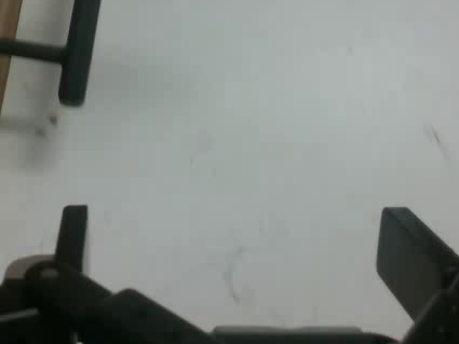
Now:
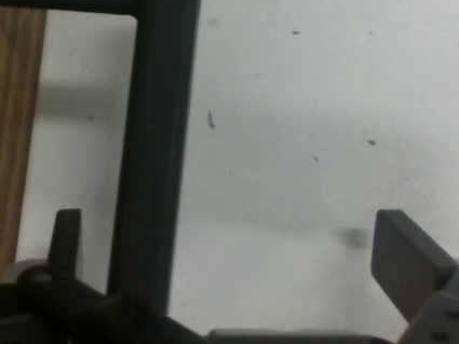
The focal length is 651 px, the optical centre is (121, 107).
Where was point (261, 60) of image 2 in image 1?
out of view
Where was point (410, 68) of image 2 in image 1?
out of view
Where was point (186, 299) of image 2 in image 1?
[108, 44]
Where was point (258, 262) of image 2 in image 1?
[144, 27]
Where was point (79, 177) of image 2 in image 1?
out of view
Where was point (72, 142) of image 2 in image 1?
out of view
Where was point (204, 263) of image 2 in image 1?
[117, 28]
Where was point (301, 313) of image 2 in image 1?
[163, 49]
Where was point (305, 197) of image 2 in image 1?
out of view
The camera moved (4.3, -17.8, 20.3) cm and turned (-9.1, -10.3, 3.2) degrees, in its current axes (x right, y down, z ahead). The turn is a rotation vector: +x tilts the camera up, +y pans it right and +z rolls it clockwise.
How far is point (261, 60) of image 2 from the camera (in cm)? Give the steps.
Same point in image 1: out of view, so can't triangulate
Depth ≈ 22.6 cm
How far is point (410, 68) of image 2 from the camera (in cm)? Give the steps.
Same point in image 1: out of view, so can't triangulate
Depth ≈ 21.8 cm
